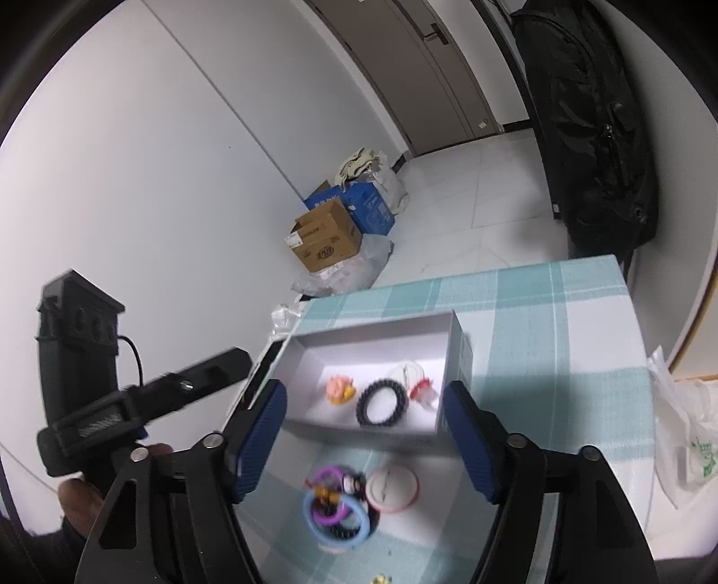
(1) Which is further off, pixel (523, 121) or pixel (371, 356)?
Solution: pixel (523, 121)
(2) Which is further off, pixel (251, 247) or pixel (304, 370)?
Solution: pixel (251, 247)
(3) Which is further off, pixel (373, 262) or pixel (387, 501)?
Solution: pixel (373, 262)
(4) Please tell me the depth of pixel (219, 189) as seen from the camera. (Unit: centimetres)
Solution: 96.6
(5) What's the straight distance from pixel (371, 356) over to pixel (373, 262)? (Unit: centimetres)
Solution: 93.5
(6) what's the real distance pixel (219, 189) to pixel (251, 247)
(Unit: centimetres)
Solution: 30.2
